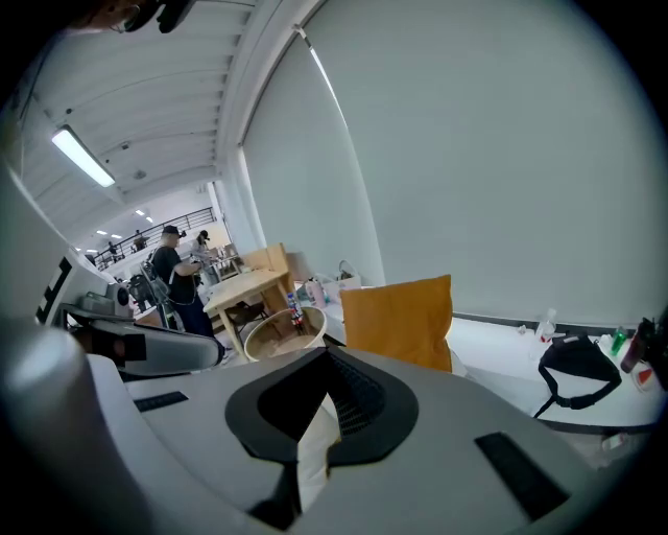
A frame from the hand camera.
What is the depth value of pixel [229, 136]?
1.51 m
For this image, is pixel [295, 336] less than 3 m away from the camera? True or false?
true
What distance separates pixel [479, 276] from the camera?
0.51 m
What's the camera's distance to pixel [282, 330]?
1.36 m
